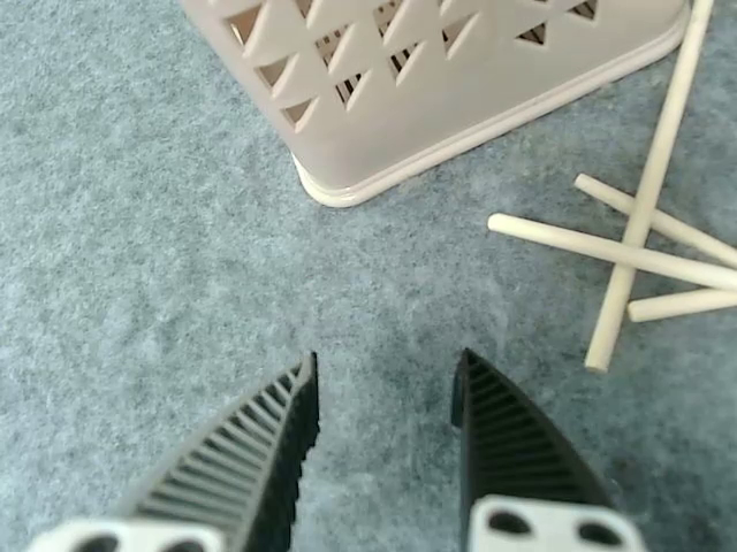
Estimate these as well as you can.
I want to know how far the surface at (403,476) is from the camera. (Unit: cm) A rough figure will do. 15 centimetres
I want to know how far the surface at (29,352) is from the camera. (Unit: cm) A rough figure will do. 20 centimetres
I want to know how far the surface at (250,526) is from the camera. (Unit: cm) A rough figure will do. 8 centimetres
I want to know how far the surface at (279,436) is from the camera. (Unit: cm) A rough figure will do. 10 centimetres
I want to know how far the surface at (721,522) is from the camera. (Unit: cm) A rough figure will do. 12 centimetres
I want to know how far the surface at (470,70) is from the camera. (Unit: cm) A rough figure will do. 14 centimetres
